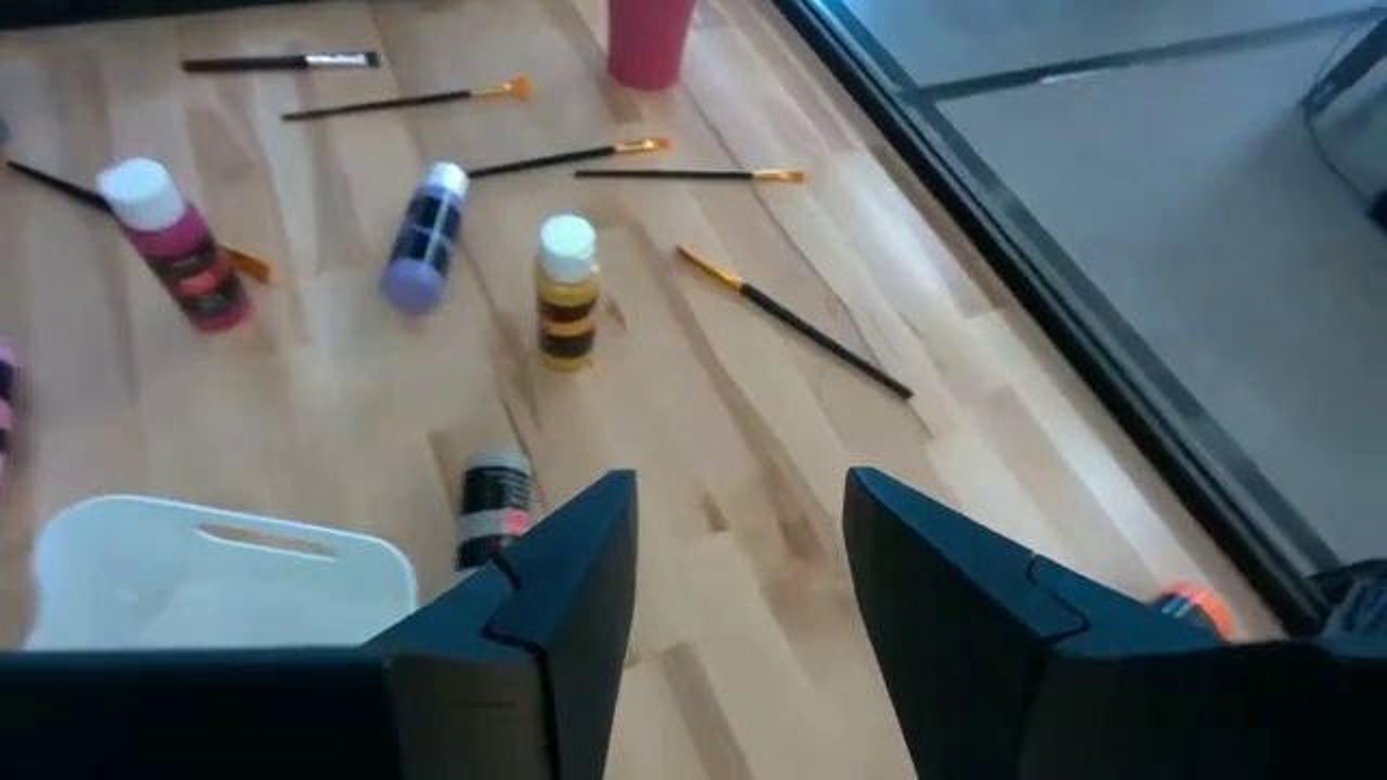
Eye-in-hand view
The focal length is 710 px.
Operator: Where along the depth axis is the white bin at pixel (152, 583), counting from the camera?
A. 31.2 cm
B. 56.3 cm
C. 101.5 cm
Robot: A.
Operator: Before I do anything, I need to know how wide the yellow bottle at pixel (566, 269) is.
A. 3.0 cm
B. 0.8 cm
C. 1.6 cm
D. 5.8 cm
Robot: A.
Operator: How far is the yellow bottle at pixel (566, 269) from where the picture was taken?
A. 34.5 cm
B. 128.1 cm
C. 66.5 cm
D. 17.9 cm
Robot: A.
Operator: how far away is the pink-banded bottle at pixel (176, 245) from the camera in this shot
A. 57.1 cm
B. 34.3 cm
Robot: B.
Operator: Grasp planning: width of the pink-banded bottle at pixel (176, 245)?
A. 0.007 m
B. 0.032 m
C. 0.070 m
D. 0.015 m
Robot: B.
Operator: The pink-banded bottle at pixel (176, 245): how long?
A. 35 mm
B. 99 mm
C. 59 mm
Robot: B.
